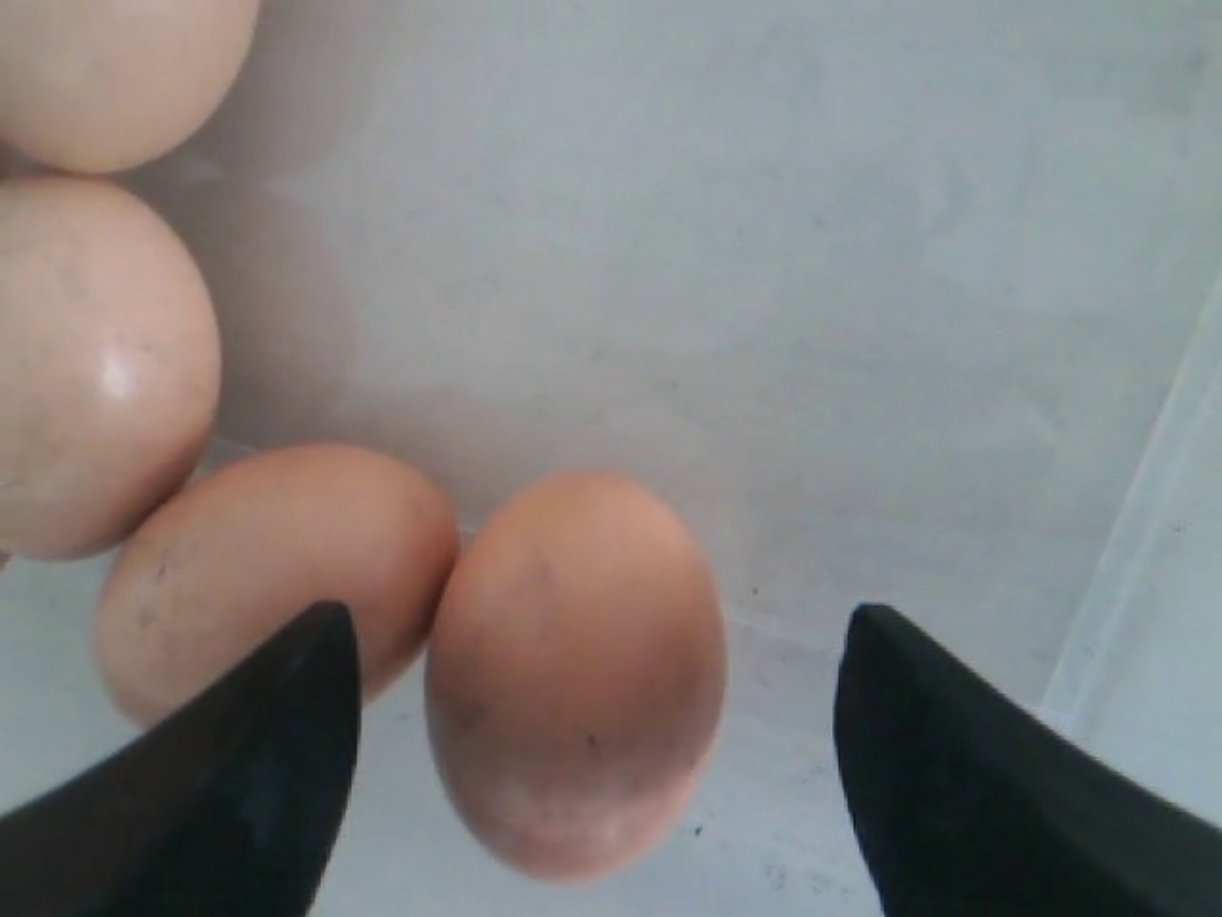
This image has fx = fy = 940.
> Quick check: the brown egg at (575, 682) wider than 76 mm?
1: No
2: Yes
1
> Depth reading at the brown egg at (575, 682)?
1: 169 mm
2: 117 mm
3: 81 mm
2
